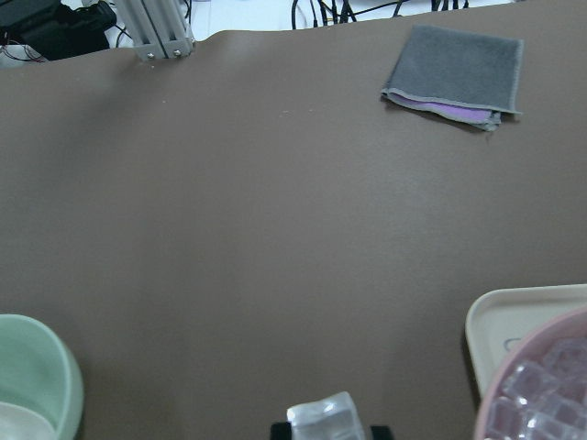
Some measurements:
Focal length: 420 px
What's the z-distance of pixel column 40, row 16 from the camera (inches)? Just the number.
22.7

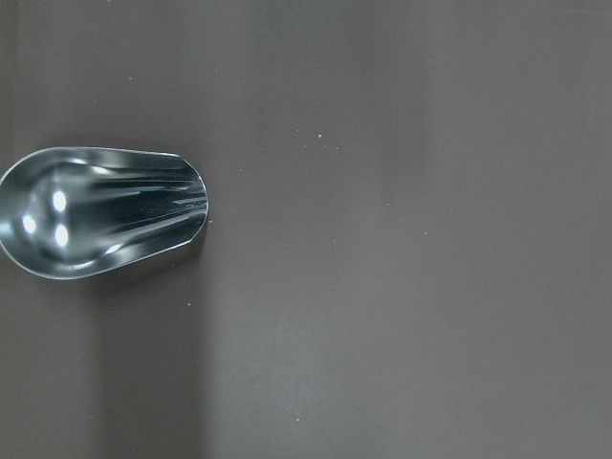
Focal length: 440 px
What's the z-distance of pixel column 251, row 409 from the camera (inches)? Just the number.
14.9

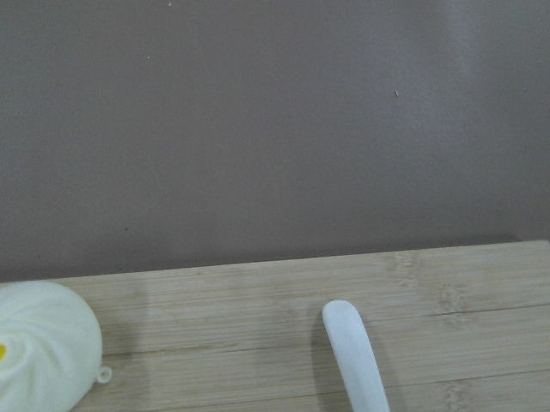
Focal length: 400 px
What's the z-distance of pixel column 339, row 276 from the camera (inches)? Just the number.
8.1

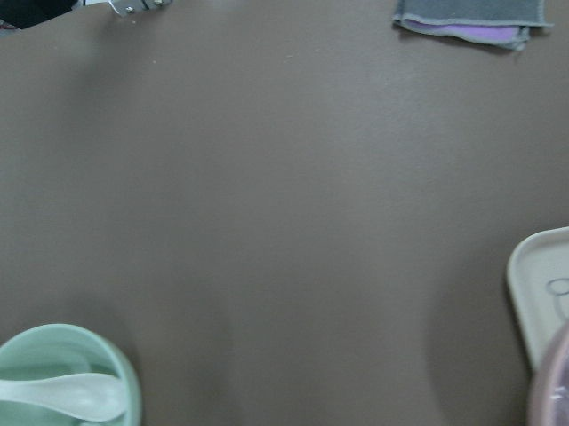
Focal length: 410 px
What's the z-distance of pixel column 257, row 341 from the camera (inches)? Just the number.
13.2

